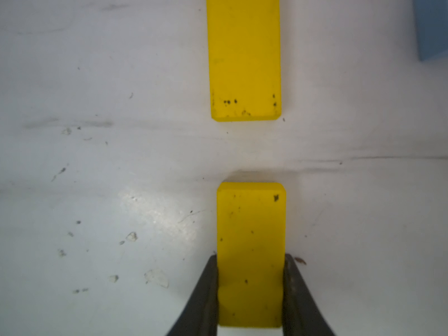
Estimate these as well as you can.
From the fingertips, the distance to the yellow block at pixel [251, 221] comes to 32 millimeters.
